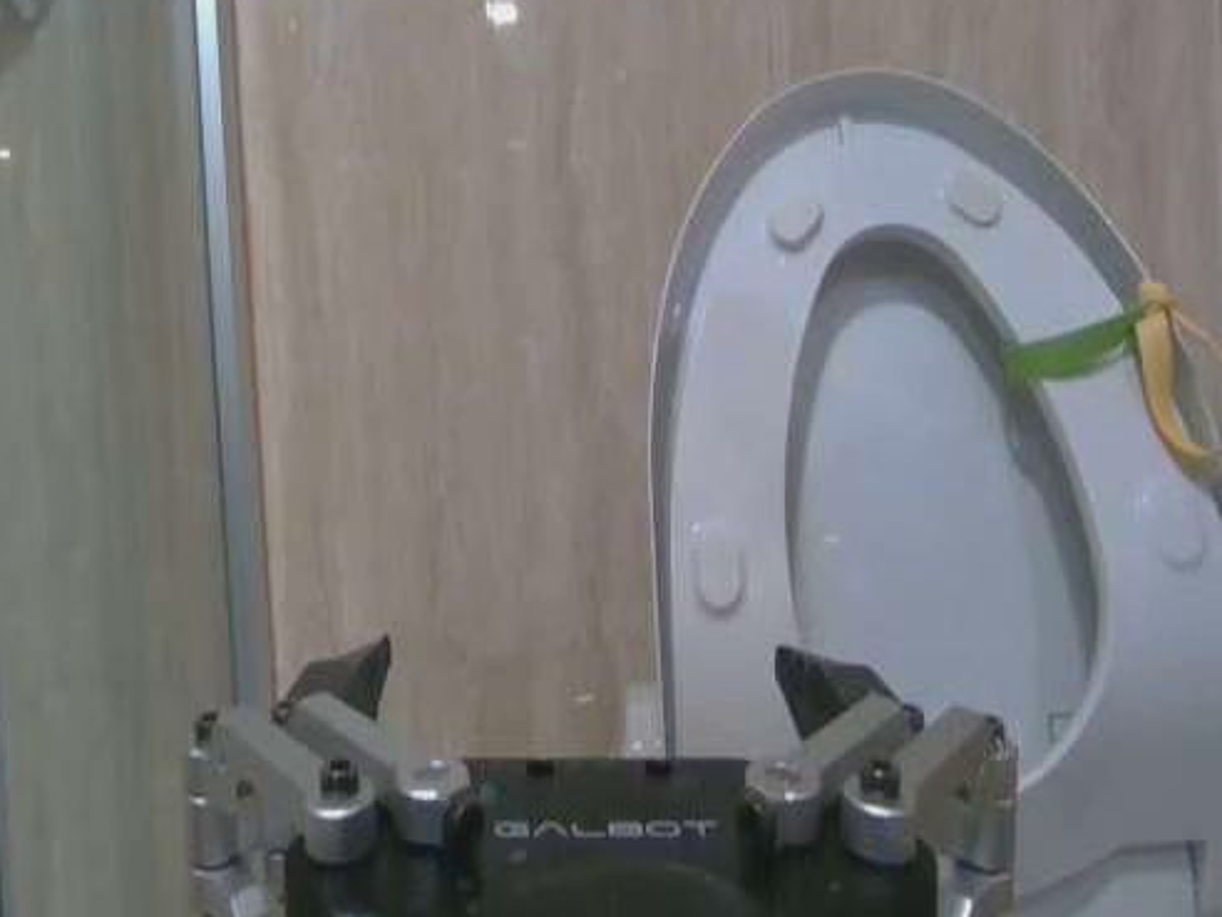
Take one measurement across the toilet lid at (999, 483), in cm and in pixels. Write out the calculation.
Actual span ~ 35.4 cm
Edge pixels: (654, 483), (1195, 483)
Span in the image = 1195 - 654 = 541 px
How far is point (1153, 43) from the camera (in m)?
0.830
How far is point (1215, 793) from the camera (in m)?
0.481
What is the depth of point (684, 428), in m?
0.575
